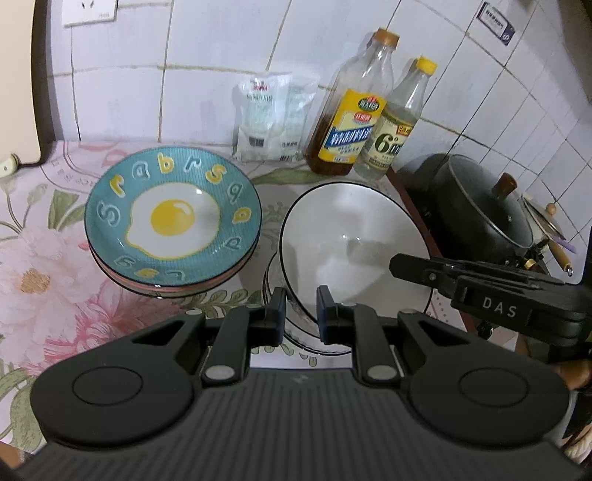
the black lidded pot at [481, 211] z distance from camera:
38.4 centimeters.
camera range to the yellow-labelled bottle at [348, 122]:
39.0 centimeters.
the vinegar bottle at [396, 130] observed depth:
42.1 centimeters.
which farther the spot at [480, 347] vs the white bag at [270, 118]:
The white bag at [270, 118].
